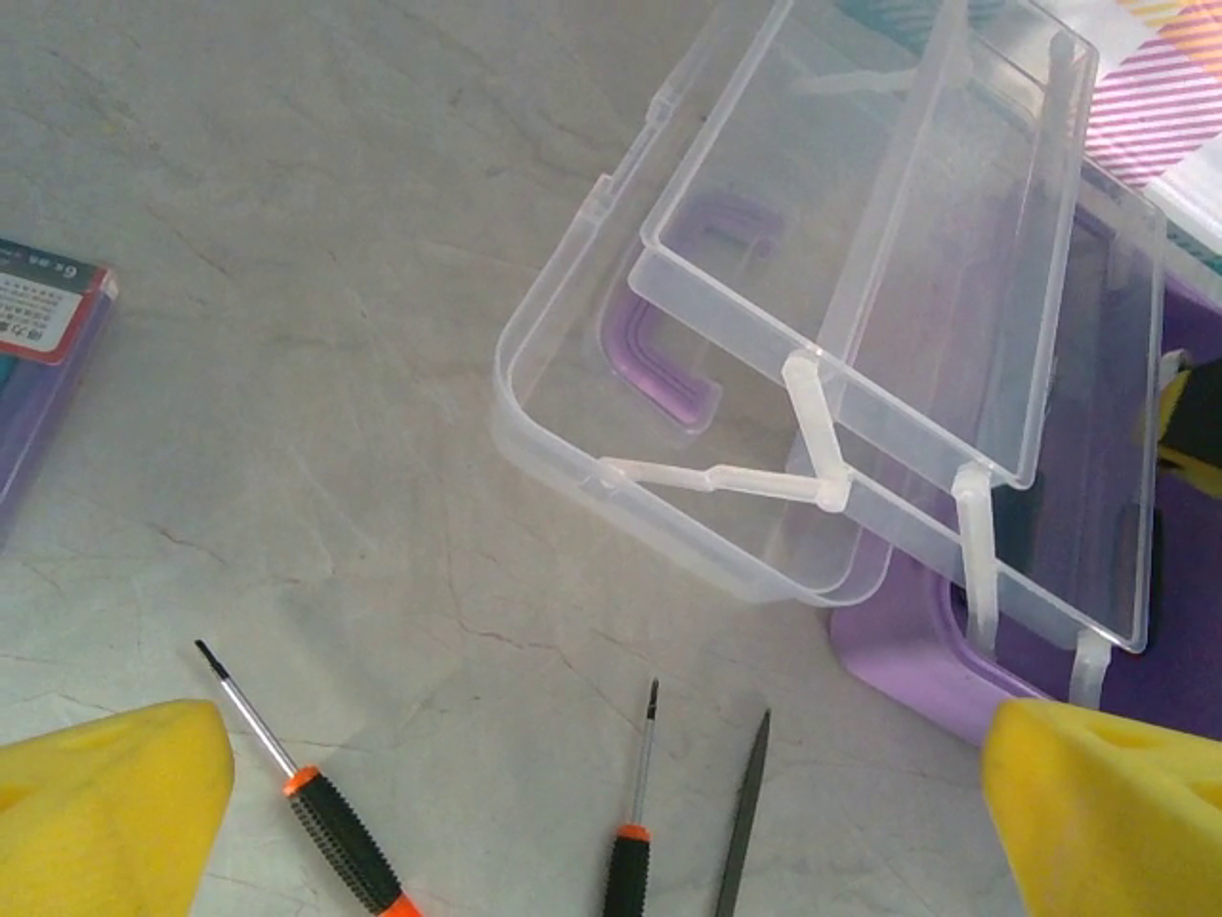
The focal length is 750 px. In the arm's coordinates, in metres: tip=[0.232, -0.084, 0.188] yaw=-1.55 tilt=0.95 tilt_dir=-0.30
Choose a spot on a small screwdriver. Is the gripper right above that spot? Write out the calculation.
Small screwdriver: pixel (337, 831)
Spot straight below the gripper: (388, 779)
Error right in the picture ≈ -0.015 m
Error up in the picture ≈ -0.015 m
Picture right, in the arm's axes = (cos(yaw), sin(yaw)) = (cos(-1.55), sin(-1.55)) = (0.021, -1.000)
Picture up, in the arm's axes = (-sin(yaw), cos(yaw)) = (1.000, 0.021)
Move = error right * picture right + error up * picture up = -0.015 * (0.021, -1.000) + (-0.015) * (1.000, 0.021) = (-0.015, 0.015) m
New position = tip + move = (0.232, -0.084) + (-0.015, 0.015) = (0.217, -0.069) m
Length of the move = sqrt((-0.015)^2 + 0.015^2) = 0.021 m
Lined up (within 0.02 m)? 0.021 >= 0.02, so no
